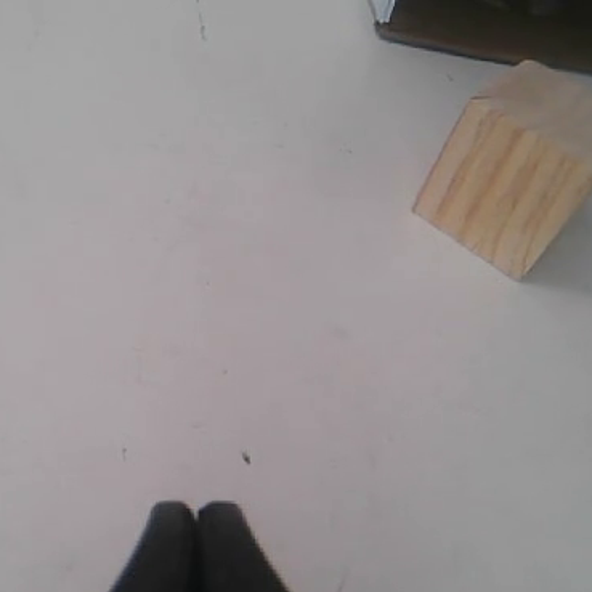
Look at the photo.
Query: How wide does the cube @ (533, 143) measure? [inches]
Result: 3 in
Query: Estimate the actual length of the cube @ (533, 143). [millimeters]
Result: 102 mm
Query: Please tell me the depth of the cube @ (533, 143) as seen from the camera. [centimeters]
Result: 37 cm
